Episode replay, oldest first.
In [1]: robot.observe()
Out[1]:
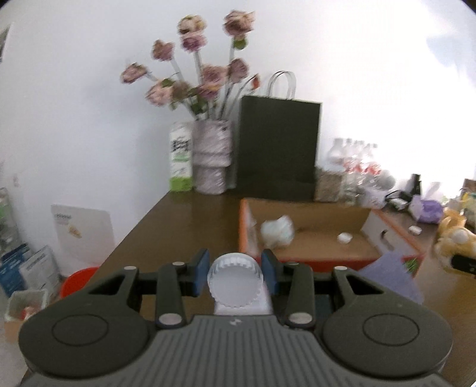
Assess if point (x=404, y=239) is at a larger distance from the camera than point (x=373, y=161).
no
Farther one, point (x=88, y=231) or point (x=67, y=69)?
point (x=88, y=231)
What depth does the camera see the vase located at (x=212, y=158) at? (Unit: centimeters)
69.1 centimetres
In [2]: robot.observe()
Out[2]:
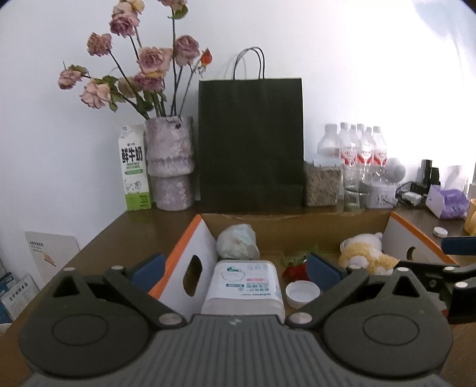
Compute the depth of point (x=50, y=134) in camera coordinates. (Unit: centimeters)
61.3 centimetres
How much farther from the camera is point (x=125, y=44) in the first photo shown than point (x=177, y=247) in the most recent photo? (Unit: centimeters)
41.8 centimetres
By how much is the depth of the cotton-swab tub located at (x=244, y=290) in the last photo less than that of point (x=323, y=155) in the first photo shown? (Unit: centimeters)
61.5 centimetres
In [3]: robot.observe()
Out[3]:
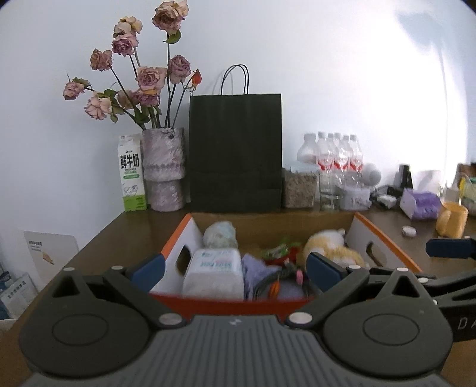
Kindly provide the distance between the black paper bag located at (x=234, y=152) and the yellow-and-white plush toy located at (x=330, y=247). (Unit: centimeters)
37.9 centimetres
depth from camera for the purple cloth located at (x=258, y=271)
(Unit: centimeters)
30.2 centimetres
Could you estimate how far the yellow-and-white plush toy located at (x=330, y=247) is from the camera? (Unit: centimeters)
30.9 centimetres
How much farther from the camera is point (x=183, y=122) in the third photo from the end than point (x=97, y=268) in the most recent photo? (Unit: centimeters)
35.7 centimetres
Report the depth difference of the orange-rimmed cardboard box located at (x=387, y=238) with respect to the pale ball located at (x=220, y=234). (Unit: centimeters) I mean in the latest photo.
-8.7 centimetres
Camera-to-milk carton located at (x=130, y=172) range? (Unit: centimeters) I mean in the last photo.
61.5 centimetres
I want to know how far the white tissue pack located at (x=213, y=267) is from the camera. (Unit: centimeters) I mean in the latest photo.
24.4 centimetres
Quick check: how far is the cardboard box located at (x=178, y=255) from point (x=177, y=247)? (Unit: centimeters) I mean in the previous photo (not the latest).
1.3 centimetres
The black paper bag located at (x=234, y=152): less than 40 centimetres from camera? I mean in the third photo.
no
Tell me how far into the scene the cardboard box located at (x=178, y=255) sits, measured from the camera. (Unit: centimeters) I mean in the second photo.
23.4 centimetres
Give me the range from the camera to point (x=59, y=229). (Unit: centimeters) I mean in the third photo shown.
77.3 centimetres
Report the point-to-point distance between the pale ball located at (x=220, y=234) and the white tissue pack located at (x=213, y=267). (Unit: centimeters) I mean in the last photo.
13.0 centimetres
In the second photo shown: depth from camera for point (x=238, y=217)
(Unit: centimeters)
34.4 centimetres
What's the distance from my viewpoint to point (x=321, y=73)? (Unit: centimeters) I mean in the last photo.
62.7 centimetres
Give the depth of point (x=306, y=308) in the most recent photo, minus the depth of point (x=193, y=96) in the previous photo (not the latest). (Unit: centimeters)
-51.4 centimetres
